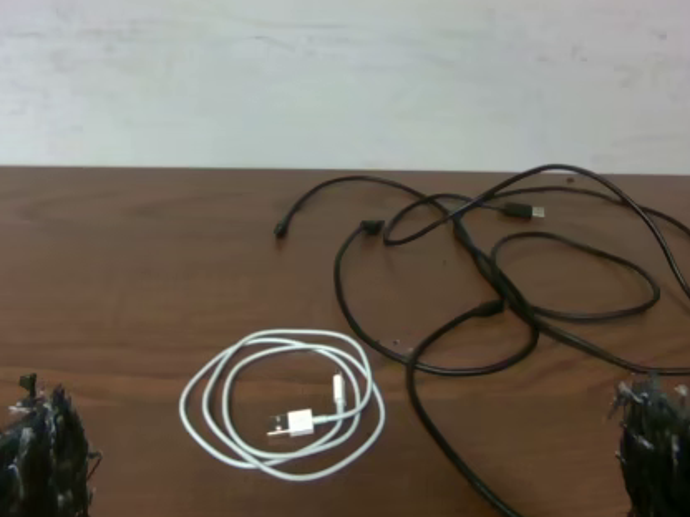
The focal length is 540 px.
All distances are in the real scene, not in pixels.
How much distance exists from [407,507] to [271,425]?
8.6 centimetres

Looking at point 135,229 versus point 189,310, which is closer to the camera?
point 189,310

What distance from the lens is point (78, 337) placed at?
0.356 metres

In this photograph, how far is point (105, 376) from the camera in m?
0.326

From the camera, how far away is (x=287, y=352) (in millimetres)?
352

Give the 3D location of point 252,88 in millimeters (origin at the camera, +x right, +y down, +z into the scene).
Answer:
(-96, -178, 559)

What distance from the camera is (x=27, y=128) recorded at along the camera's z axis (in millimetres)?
562

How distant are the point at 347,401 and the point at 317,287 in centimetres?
11.9

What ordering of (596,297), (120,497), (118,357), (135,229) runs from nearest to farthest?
(120,497)
(118,357)
(596,297)
(135,229)

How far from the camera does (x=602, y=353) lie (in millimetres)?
360

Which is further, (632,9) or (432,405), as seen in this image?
(632,9)

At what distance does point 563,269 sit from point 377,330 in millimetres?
183

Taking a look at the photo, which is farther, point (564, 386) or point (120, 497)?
point (564, 386)

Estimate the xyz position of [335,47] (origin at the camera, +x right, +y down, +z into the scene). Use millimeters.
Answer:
(-9, -215, 544)

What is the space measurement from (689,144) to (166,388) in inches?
25.02

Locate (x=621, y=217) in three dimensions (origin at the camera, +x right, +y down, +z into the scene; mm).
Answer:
(278, -41, 539)

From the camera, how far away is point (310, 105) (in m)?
0.574

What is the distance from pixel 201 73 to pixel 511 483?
469 mm

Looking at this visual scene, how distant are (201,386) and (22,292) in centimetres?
17.6

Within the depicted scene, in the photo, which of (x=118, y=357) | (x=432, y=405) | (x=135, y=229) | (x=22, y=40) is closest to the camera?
(x=432, y=405)

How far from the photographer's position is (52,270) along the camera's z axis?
0.418 meters

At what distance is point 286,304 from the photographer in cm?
39.6

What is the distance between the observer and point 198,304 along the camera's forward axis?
0.392 metres
